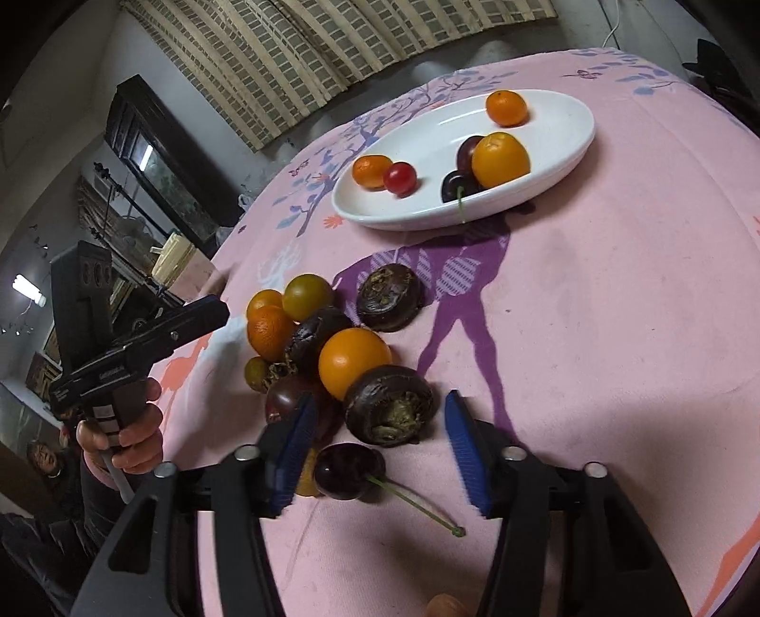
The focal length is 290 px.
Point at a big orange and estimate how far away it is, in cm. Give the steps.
Location: (270, 326)
Endpoints: (259, 355), (278, 306)
Apparent size = √((278 − 259)² + (355 − 306)²) = 53 px
True size ≈ 3.6 cm
Distance = focal length × true size / apparent size = 290 × 3.6 / 53 = 19.7 cm
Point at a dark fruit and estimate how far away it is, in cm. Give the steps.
Location: (392, 294)
Endpoints: (366, 280), (414, 316)
Apparent size = √((414 − 366)² + (316 − 280)²) = 60 px
True size ≈ 3.7 cm
Distance = focal length × true size / apparent size = 290 × 3.7 / 60 = 17.9 cm
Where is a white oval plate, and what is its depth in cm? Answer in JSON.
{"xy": [558, 131], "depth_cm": 18.2}
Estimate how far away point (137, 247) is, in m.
1.987
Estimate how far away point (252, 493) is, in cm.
6.5
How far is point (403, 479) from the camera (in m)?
0.116
